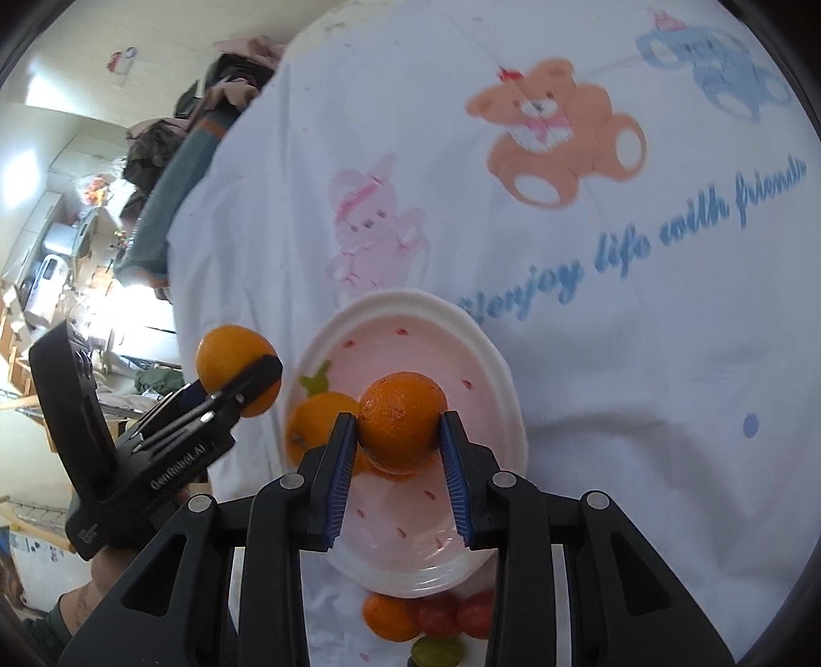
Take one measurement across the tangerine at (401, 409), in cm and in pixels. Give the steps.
Physical span ≈ 4.2 cm
Edges: (386, 472), (411, 372)
Span in pixels = √((411 − 386)² + (472 − 372)²) = 103 px
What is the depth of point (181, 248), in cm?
40.2
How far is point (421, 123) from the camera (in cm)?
22.3
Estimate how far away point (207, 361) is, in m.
0.17
